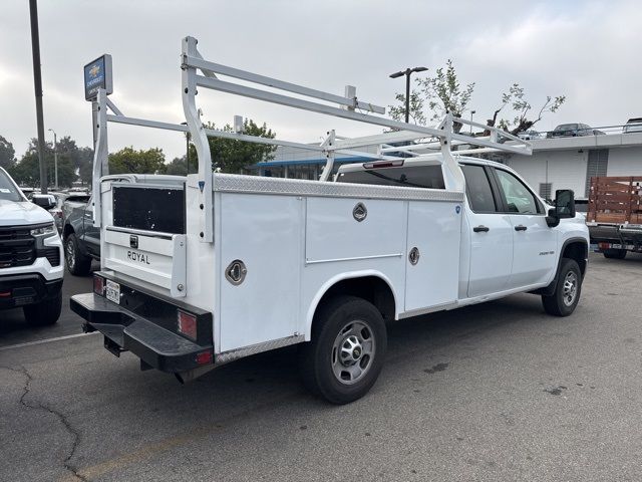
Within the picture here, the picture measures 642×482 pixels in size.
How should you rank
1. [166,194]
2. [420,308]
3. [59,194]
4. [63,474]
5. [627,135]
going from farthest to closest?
1. [627,135]
2. [59,194]
3. [420,308]
4. [166,194]
5. [63,474]

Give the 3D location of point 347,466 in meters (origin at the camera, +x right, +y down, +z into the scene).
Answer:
(0.16, 1.38, 3.04)

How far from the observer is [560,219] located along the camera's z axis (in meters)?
6.38

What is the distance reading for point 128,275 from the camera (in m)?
3.99

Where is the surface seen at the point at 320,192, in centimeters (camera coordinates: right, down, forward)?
(0, -34, 349)

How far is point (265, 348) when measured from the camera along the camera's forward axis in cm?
335

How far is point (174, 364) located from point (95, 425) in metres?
1.08

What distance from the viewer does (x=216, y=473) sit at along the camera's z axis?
2.96 metres

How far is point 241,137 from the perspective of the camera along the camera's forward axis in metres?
5.30

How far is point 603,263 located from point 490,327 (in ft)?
28.9

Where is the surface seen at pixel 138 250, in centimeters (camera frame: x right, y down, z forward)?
(-139, 7, 379)

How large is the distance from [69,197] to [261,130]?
22.7 metres

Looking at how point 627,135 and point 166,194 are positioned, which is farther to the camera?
point 627,135

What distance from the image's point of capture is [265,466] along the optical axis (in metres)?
3.04

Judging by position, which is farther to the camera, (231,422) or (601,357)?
(601,357)

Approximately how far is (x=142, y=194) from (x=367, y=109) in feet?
6.36

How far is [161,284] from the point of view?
3496 mm

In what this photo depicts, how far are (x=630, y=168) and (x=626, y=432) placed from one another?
2587cm

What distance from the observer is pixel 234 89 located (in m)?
3.34

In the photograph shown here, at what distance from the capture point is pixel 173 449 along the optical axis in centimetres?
324

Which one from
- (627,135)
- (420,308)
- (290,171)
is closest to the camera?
(420,308)

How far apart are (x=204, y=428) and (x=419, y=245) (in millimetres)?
2270

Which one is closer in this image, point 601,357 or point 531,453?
point 531,453
